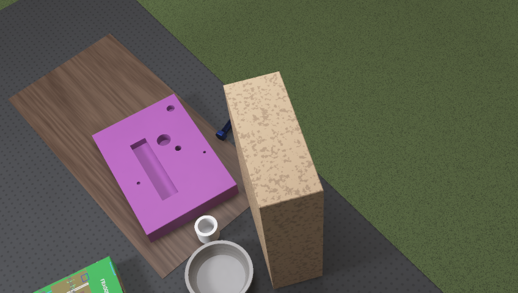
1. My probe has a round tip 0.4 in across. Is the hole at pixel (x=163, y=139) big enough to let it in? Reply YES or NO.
YES
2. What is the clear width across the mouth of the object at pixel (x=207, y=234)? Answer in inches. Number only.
0.9
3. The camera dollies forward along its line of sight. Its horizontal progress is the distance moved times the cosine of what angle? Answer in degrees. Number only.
56
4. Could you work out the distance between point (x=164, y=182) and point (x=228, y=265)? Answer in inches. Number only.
6.2
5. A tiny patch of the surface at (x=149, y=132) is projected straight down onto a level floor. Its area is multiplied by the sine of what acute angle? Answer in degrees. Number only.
90
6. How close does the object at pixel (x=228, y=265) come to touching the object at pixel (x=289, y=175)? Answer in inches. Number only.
0.7
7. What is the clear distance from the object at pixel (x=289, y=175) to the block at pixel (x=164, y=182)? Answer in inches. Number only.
0.4
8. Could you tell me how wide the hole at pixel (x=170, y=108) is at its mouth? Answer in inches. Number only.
0.5
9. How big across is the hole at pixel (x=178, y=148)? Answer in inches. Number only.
0.4
